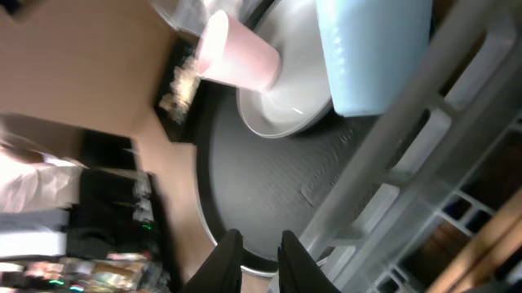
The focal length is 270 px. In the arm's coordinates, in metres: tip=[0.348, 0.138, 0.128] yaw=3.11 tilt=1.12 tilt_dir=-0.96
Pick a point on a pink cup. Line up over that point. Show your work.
Pink cup: pixel (238, 59)
Where the gripper would land: (354, 245)
Error right in the image ≈ -0.115 m
Error up in the image ≈ 0.188 m
Image right, in the arm's axes = (cos(yaw), sin(yaw)) = (cos(3.11), sin(3.11)) = (-1.000, 0.032)
Image up, in the arm's axes = (-sin(yaw), cos(yaw)) = (-0.032, -1.000)
Move = error right × image right + error up × image up = -0.115 × (-1.000, 0.032) + 0.188 × (-0.032, -1.000) = (0.109, -0.192) m
Goal = tip + move = (0.348, 0.138) + (0.109, -0.192) = (0.457, -0.054) m
Length of the move = √(0.109² + (-0.192)²) = 0.221 m
Lined up before the move (within 0.02 m)? 0.221 ≥ 0.02, so no
